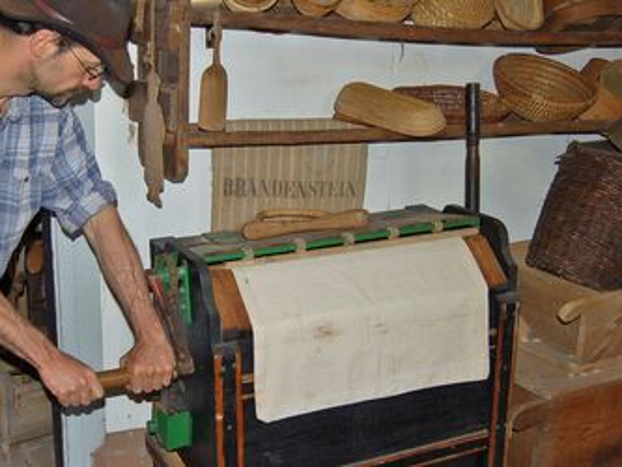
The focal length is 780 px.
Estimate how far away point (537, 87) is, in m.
2.907
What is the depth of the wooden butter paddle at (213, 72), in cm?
244.1
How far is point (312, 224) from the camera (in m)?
2.293
